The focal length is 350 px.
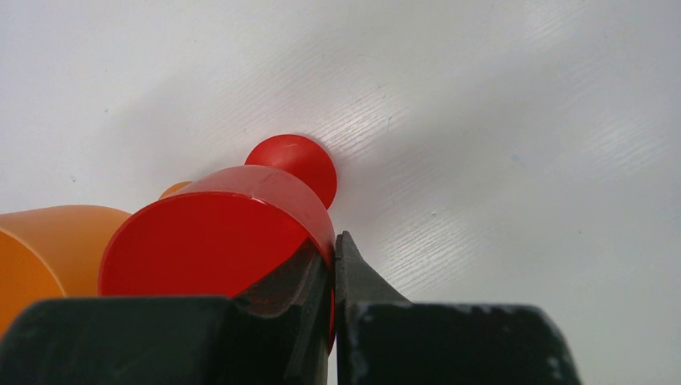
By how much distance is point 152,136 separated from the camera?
295 mm

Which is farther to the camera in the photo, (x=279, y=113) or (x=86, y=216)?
(x=279, y=113)

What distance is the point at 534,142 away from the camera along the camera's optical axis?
10.35 inches

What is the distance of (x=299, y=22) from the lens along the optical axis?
267 mm

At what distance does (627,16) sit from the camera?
0.796ft

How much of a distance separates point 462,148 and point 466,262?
9.3cm

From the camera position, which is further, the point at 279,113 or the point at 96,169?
the point at 96,169

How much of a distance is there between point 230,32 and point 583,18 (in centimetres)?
26.2

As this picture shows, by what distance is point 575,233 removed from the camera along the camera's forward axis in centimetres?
27.1

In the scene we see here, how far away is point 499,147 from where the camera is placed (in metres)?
0.266

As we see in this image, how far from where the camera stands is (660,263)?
0.877 ft

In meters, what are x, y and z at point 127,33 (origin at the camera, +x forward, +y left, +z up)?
(0.283, 0.179, 0.134)

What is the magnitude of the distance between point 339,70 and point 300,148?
0.067 metres

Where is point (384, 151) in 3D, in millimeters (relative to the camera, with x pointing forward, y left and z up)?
(276, -31, 36)

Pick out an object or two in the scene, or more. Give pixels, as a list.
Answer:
- red wine glass (217, 241)
- orange glass (49, 249)

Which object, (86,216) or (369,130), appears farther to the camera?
(369,130)

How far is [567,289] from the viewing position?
0.278 m

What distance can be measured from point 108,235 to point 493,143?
0.843 ft
